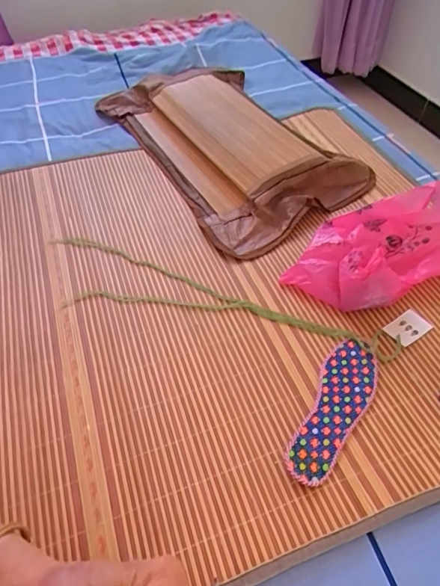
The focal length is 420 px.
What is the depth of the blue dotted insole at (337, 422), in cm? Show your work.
Endpoints: (364, 348), (297, 482)
Real size: about 18.9 cm
Size in pixels = sqrt((364 - 297)^2 + (482 - 348)^2) = 150 px
Depth = focal length * real size / size in pixels = 420 * 18.9 / 150 = 52.9 cm
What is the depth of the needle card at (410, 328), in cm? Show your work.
Endpoints: (382, 329), (432, 326)
Real size: about 7.4 cm
Size in pixels = sqrt((432 - 382)^2 + (329 - 326)^2) = 50 px
Depth = focal length * real size / size in pixels = 420 * 7.4 / 50 = 62.2 cm
